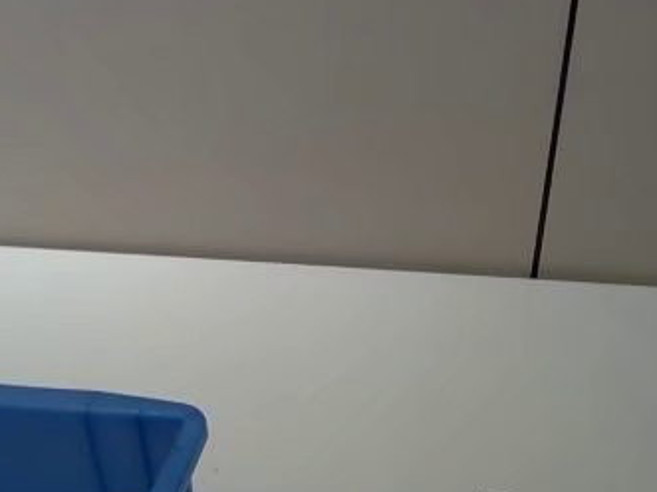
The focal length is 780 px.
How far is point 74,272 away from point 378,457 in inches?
10.81

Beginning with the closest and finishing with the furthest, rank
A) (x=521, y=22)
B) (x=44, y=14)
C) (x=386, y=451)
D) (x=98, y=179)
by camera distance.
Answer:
(x=386, y=451) < (x=521, y=22) < (x=44, y=14) < (x=98, y=179)

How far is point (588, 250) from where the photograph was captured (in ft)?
1.75

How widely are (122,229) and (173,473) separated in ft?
1.06

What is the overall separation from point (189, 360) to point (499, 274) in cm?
22.5

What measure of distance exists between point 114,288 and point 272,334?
125mm

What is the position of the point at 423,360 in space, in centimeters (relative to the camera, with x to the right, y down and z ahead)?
(5.6, 6.8, 46.3)

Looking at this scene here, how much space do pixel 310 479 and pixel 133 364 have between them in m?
0.14

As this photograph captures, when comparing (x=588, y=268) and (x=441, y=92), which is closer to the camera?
(x=441, y=92)

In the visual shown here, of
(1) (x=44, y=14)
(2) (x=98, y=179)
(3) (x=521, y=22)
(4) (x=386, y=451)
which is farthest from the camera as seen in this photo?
(2) (x=98, y=179)

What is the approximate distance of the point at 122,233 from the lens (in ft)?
1.91

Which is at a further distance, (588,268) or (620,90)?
(588,268)

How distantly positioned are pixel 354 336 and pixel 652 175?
0.697 feet

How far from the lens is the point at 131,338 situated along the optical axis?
0.48m

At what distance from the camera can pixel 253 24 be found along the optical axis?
0.50 m

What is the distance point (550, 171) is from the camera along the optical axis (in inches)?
20.42

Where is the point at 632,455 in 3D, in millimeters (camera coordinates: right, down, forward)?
(154, 107, 394)

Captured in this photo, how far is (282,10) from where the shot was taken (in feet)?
1.62

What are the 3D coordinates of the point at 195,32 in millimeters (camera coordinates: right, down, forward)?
(-84, -134, 505)

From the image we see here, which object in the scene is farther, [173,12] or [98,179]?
[98,179]

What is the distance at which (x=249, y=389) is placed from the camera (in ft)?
1.45

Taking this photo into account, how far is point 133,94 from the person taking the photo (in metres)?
0.53

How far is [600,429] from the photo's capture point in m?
0.41
